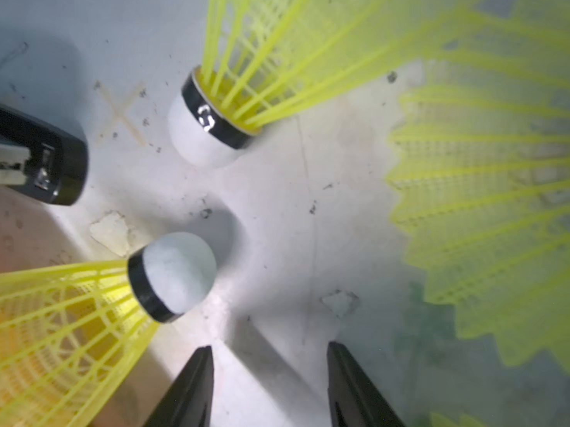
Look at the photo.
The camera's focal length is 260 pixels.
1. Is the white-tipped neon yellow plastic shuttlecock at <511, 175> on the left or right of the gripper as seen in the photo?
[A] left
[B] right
[B]
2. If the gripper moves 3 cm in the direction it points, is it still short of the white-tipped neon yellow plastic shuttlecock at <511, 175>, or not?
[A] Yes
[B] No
[B]
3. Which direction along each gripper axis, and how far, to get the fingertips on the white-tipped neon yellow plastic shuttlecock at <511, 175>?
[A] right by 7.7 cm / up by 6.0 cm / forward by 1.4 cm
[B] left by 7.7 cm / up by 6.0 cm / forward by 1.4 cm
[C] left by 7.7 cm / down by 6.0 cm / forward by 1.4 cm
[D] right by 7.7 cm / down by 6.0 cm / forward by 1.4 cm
[A]
